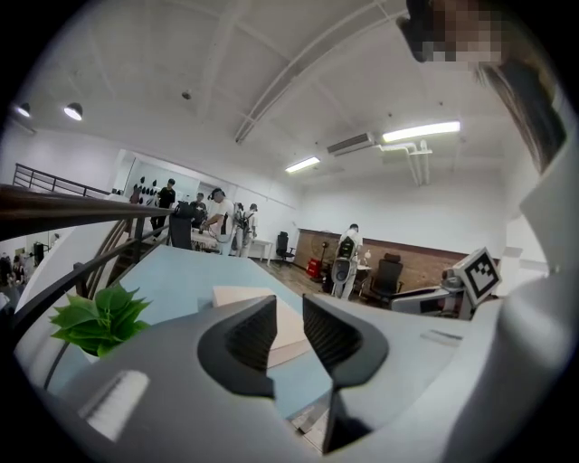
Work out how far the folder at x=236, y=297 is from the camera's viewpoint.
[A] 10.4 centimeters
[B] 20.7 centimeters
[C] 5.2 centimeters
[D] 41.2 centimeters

[D] 41.2 centimeters

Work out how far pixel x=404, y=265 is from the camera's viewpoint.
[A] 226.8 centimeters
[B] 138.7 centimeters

[A] 226.8 centimeters

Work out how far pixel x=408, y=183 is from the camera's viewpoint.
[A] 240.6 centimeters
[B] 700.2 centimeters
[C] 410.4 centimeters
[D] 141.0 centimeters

[A] 240.6 centimeters

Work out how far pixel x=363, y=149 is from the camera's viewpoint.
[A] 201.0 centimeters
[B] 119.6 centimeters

[A] 201.0 centimeters

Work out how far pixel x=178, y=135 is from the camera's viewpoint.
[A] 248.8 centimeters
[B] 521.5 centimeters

[A] 248.8 centimeters

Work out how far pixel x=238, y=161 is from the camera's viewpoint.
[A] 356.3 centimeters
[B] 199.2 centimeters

[A] 356.3 centimeters

